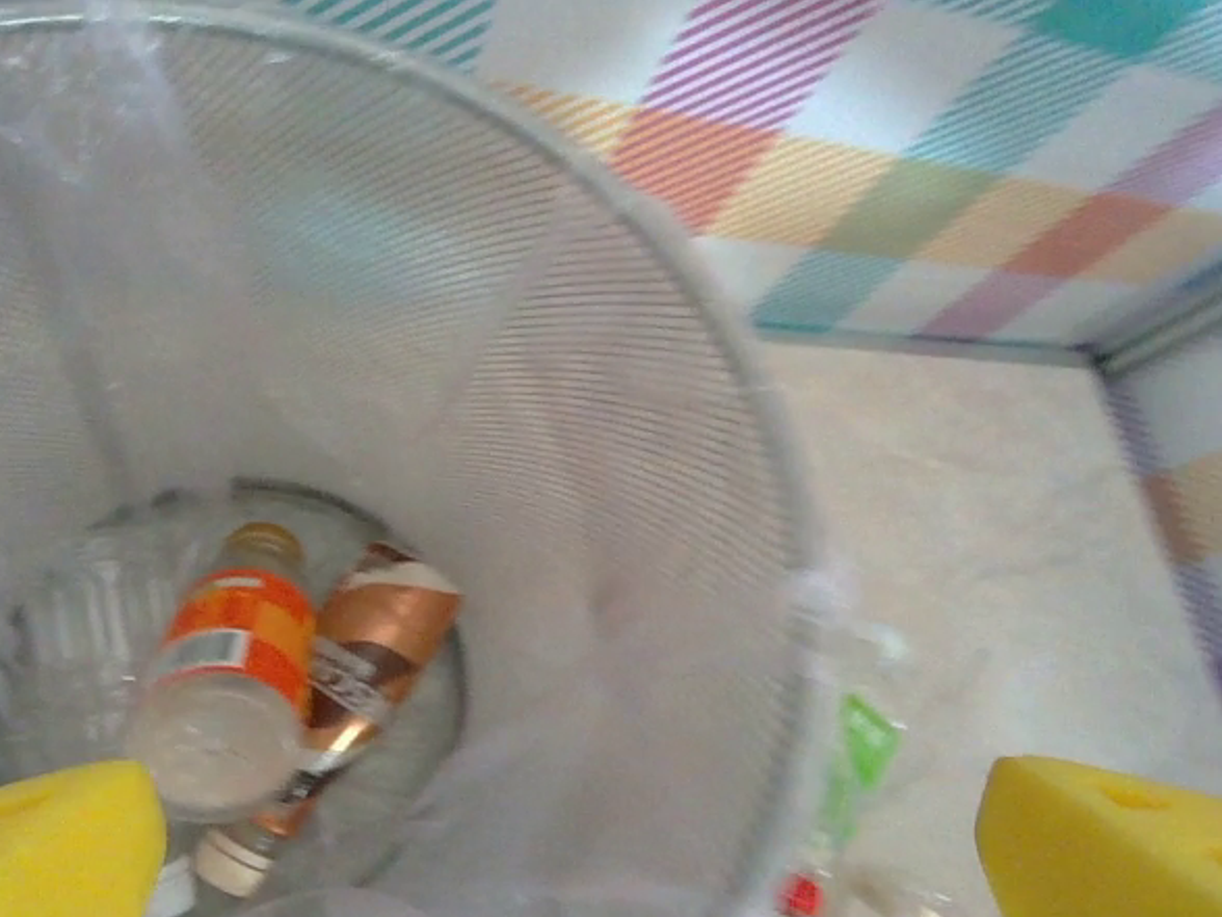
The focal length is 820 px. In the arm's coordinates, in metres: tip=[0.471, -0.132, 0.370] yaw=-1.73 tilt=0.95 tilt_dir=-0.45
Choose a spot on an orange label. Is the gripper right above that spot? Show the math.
Orange label: pixel (244, 620)
Spot straight below the gripper: (295, 858)
Gap right in the image ≈ -0.039 m
Gap up in the image ≈ 0.079 m
Image right, in the arm's axes = (cos(yaw), sin(yaw)) = (cos(-1.73), sin(-1.73)) = (-0.159, -0.987)
Image up, in the arm's axes = (-sin(yaw), cos(yaw)) = (0.987, -0.159)
Move = gap right × image right + gap up × image up = -0.039 × (-0.159, -0.987) + 0.079 × (0.987, -0.159) = (0.084, 0.026) m
Goal = tip + move = (0.471, -0.132) + (0.084, 0.026) = (0.555, -0.106) m
Length of the move = √(0.084² + 0.026²) = 0.088 m
Lined up (within 0.02 m)? 0.088 ≥ 0.02, so no
